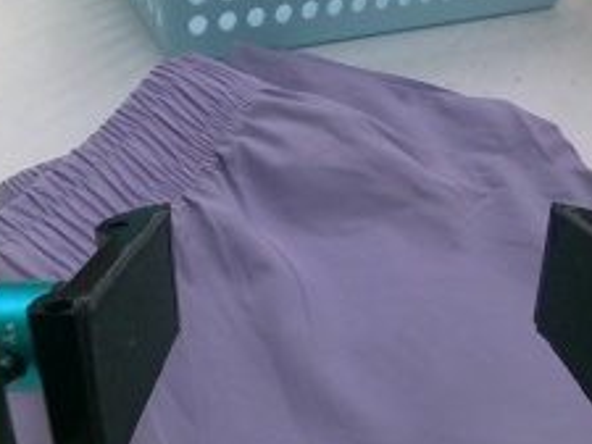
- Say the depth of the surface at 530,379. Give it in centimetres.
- I'd estimate 17.1 cm.
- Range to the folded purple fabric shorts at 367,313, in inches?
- 7.2 in.
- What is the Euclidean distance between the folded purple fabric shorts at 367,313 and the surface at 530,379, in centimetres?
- I'd say 5.3 cm.
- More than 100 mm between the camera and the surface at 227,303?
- Yes
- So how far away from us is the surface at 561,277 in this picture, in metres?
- 0.103 m or so.
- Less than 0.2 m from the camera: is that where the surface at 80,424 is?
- Yes
